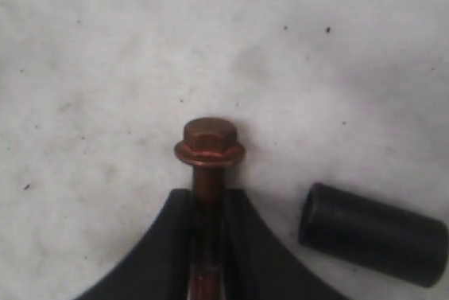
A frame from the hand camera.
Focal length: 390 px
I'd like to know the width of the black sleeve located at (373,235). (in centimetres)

1.7

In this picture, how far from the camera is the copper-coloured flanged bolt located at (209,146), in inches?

4.2

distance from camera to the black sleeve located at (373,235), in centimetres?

9.9

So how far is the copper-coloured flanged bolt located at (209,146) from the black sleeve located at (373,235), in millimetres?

47

